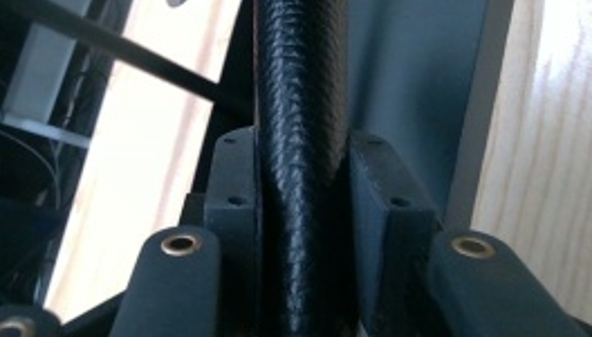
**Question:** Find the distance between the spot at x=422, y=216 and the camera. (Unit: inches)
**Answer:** Roughly 3.1 inches.

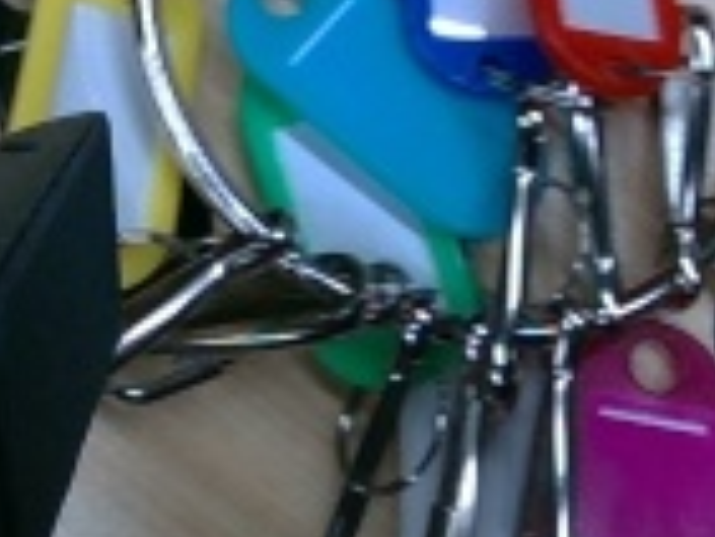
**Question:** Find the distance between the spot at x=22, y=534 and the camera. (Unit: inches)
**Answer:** Roughly 2.9 inches.

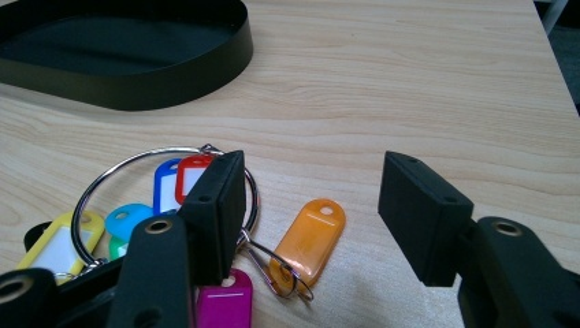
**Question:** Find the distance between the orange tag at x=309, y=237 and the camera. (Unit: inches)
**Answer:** Roughly 5.2 inches.

